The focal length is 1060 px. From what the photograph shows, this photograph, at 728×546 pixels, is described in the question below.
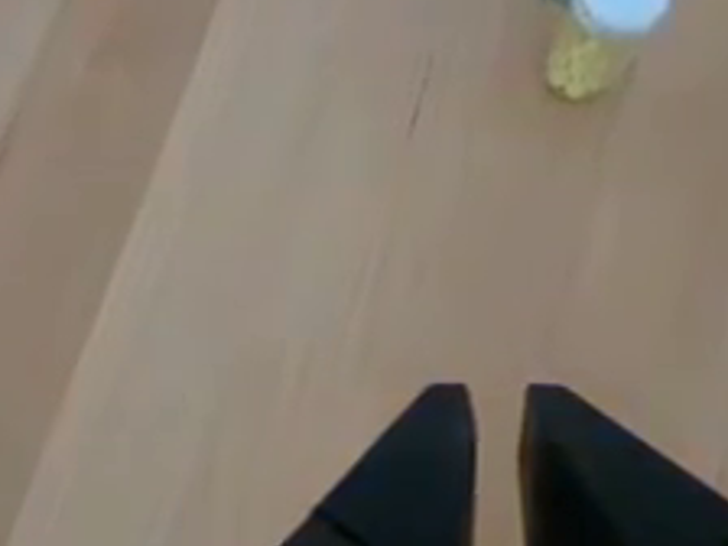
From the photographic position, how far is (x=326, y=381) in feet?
1.098

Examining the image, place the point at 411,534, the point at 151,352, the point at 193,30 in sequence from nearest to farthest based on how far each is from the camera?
1. the point at 411,534
2. the point at 151,352
3. the point at 193,30

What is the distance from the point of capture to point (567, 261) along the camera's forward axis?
1.134 ft

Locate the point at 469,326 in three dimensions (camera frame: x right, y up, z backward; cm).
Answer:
(3.4, -1.7, -34.0)

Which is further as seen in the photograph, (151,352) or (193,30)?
(193,30)

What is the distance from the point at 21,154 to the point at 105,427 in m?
0.093

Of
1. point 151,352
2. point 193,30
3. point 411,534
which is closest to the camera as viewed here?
point 411,534

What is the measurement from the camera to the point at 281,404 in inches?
13.10

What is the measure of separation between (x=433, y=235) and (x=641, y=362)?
3.12 inches

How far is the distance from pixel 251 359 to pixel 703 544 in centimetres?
27.2

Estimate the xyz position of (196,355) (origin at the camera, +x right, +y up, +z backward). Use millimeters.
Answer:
(-52, -26, -335)

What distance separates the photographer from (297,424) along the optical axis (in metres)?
0.332

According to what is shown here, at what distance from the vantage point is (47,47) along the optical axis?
13.89 inches

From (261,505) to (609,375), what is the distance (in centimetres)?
11.8

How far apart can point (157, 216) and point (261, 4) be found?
8.1cm

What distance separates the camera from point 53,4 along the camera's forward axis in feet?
1.167

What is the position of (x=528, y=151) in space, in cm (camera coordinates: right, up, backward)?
(5.5, 4.1, -35.3)

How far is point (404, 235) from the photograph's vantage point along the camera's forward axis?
345 millimetres

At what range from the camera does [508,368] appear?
1.109ft

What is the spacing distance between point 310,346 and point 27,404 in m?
0.089

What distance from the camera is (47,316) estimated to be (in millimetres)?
335

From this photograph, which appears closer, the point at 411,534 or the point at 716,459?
the point at 411,534

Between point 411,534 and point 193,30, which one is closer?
point 411,534
